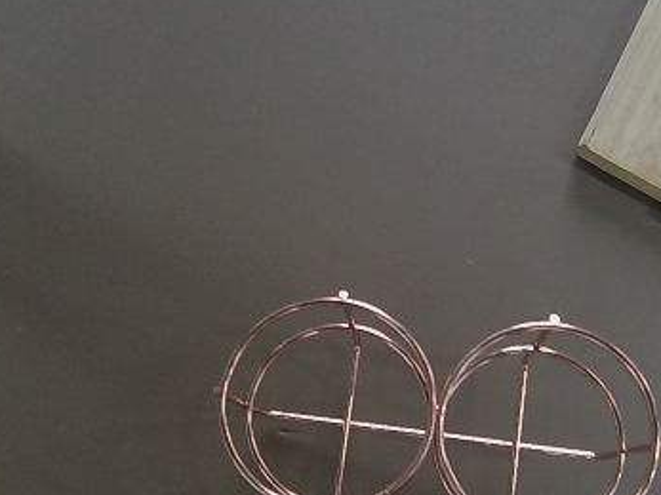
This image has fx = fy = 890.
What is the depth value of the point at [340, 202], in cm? 48.4 cm
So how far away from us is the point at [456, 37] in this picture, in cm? 50.4 cm
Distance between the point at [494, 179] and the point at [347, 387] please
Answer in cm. 14.1 cm
